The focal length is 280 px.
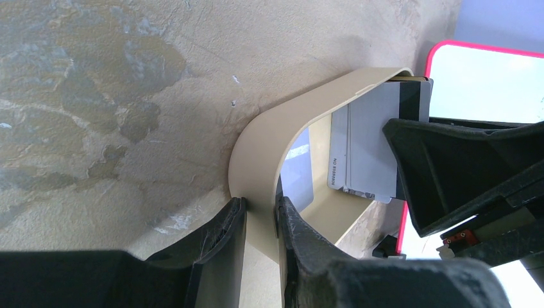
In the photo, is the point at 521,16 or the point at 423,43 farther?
the point at 521,16

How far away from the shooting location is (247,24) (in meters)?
0.150

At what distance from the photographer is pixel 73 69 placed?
0.099 meters

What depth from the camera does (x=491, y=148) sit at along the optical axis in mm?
123

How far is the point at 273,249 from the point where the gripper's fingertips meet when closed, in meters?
0.026

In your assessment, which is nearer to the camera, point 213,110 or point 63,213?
point 63,213

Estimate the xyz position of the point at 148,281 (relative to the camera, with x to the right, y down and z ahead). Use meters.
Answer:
(-0.018, 0.018, 0.039)

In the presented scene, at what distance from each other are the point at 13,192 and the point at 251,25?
0.423ft

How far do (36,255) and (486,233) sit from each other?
0.164 meters

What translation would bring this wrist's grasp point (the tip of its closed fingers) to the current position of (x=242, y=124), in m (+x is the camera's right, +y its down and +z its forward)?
(-0.012, -0.044, 0.016)

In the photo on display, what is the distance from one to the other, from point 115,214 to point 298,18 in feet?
0.506

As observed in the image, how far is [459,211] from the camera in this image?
13.1cm

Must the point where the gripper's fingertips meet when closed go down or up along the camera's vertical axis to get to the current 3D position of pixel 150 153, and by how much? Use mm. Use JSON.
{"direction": "up", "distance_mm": 27}

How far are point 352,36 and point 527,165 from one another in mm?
162

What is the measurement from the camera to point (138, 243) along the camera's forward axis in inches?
5.25

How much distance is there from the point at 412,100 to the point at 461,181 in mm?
68

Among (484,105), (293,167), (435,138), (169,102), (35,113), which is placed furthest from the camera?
(484,105)

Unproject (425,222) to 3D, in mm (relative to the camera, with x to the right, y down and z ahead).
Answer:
(86, 38, 158)

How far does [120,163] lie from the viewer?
0.390ft

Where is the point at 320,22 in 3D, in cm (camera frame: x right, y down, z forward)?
(3.1, -9.5, 19.4)

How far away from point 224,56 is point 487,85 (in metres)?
0.364

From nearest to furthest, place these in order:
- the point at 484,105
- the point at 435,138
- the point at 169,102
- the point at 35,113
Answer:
the point at 35,113, the point at 169,102, the point at 435,138, the point at 484,105

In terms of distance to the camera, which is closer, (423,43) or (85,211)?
(85,211)

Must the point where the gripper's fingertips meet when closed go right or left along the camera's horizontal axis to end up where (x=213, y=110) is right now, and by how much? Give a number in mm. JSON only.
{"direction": "left", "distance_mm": 25}

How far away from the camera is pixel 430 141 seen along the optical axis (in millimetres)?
163

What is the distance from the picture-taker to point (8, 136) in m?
0.091

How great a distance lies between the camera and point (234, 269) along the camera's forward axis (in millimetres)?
98
